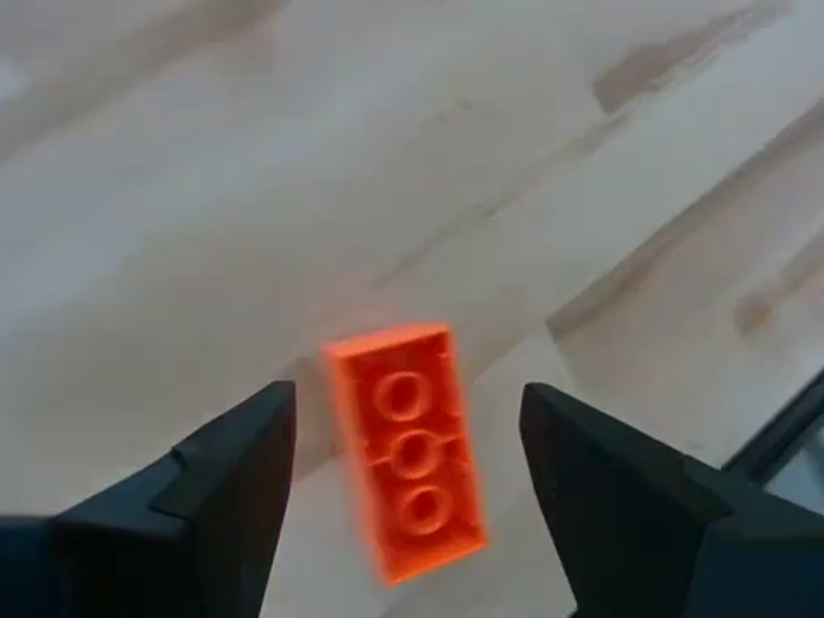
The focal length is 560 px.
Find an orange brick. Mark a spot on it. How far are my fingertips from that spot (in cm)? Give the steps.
Where the fingertips would meet: at (419, 411), depth ≈ 11.0 cm
Orange brick: at (405, 455), depth ≈ 14.6 cm
Forward = object depth - fingertip depth = 14.6 - 11.0 = 3.6 cm
Right of the fingertips ≈ 0.0 cm
Down from the fingertips ≈ 1.8 cm
Straight-line distance = √(forward² + right² + down²) = √(3.6² + 0.0² + 1.8²) = 4.0 cm
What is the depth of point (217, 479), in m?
0.066
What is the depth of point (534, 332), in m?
0.179
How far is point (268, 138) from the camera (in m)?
0.150
